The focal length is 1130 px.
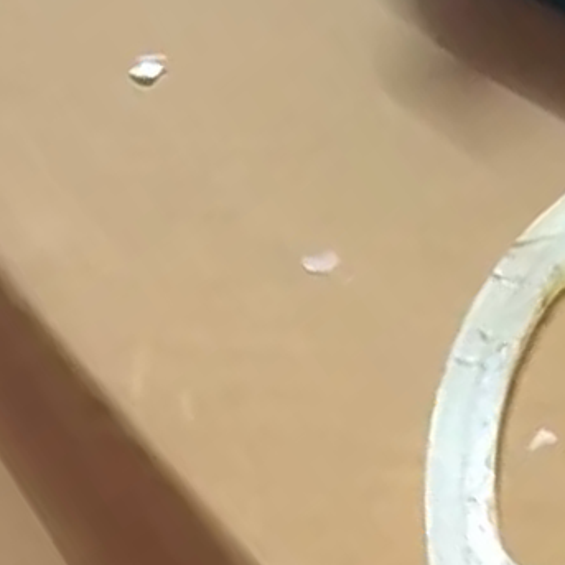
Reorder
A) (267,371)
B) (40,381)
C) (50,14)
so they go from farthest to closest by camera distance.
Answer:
(50,14) > (40,381) > (267,371)

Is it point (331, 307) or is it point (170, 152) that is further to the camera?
point (170, 152)

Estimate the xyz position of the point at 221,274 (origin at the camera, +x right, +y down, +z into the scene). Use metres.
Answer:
(-0.020, -0.003, 0.386)

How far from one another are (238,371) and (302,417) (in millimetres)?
28

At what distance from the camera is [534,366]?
343 mm

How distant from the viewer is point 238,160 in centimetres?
41.9

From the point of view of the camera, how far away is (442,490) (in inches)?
12.14

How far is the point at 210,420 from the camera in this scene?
0.344m

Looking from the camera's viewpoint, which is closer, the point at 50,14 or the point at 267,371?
the point at 267,371

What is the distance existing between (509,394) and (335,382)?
2.14 inches

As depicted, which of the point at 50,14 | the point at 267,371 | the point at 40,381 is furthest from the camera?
the point at 50,14

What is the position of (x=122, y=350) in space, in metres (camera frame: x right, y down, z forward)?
(-0.050, 0.021, 0.362)

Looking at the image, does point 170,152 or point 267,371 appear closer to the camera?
point 267,371

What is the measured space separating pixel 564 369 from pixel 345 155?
0.124 meters

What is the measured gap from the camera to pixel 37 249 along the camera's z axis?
0.400 metres

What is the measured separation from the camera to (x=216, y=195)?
408mm

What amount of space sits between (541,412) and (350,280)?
8.2 centimetres

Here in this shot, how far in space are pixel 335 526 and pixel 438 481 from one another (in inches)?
1.22

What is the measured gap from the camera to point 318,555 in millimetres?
307

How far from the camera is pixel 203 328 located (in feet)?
1.214

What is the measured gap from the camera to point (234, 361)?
360 millimetres

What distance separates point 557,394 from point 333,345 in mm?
72

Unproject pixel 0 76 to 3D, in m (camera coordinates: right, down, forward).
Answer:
(-0.224, -0.165, 0.923)
